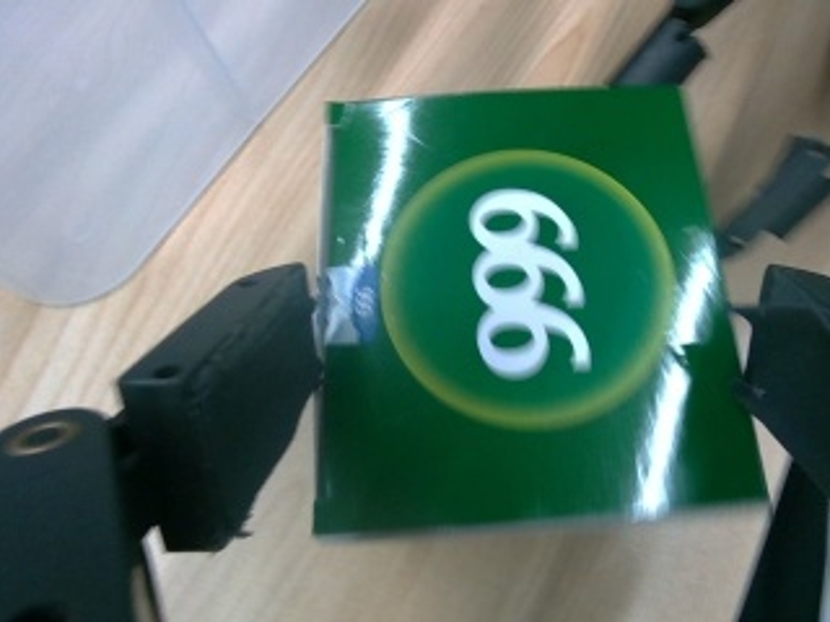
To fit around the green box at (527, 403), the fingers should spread 2.9 inches.
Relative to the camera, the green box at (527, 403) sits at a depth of 3.8 inches.
